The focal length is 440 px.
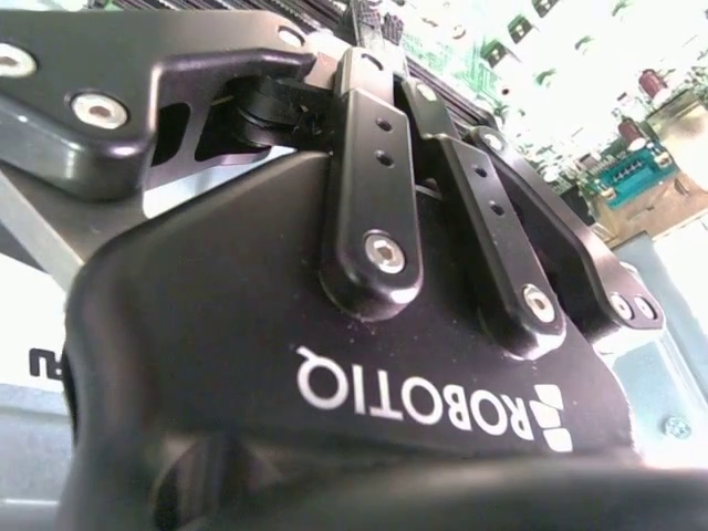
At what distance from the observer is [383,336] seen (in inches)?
3.18

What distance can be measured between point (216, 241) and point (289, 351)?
0.024 m

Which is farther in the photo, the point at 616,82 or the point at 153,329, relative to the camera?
the point at 616,82

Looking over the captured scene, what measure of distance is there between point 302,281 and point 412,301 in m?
0.024

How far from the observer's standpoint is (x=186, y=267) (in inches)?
2.84

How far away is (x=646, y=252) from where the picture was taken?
0.615ft

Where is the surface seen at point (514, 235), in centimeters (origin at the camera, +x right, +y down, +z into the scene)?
(4.1, -0.7, 10.9)

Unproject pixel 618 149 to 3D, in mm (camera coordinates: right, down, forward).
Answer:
(113, -48, 183)

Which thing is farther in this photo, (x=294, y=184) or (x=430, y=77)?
(x=430, y=77)

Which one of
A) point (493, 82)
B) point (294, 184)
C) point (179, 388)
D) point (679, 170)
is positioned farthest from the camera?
point (679, 170)

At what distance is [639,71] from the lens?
15.6 cm

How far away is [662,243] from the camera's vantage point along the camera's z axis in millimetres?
184

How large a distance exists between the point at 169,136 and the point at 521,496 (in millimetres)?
113

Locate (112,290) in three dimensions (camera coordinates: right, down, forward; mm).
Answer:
(-36, 4, 66)

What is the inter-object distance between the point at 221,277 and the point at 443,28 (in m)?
0.114

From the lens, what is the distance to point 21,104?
7.3 centimetres

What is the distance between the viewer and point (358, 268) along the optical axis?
0.077 m

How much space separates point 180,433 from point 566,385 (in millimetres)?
79

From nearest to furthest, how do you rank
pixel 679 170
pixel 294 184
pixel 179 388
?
pixel 179 388, pixel 294 184, pixel 679 170

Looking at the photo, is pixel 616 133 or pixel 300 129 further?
pixel 616 133

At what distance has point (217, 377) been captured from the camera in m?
0.063

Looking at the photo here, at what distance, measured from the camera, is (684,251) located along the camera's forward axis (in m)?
0.180

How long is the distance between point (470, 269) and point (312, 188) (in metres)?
0.041
